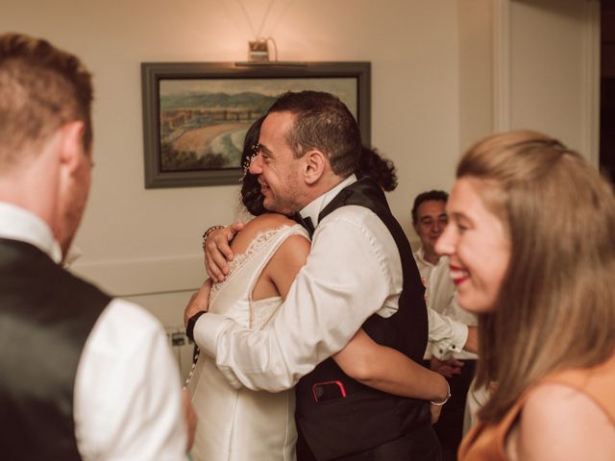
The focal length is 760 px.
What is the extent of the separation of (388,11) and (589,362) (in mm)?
3733

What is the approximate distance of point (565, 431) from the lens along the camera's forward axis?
112cm

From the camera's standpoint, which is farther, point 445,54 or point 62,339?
point 445,54

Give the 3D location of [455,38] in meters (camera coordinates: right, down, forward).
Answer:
(0.94, -1.21, 4.79)

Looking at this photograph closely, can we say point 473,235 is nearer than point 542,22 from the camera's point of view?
Yes

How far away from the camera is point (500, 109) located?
4301 mm

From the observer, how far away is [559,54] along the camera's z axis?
4387 millimetres

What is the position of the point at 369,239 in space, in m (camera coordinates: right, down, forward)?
(0.16, 0.02, 1.91)

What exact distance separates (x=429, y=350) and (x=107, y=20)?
2408 mm

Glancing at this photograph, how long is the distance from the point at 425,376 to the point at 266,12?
286 centimetres

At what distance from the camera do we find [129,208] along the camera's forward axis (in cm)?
420

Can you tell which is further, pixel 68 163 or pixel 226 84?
pixel 226 84

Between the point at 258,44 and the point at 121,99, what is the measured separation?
0.81 meters

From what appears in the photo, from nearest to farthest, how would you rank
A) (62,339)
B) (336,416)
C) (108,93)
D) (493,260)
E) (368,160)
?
(62,339) → (493,260) → (336,416) → (368,160) → (108,93)

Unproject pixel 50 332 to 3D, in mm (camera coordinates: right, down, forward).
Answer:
(-351, 140, 1036)

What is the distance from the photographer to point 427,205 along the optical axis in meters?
4.38

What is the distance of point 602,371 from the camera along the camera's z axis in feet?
3.88

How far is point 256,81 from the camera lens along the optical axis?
4316mm

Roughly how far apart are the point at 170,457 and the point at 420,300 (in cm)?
113

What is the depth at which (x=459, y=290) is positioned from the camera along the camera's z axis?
4.48 feet

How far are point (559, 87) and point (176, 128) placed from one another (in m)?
2.22

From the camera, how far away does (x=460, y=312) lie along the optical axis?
154 inches

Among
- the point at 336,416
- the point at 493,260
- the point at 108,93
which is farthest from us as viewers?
the point at 108,93
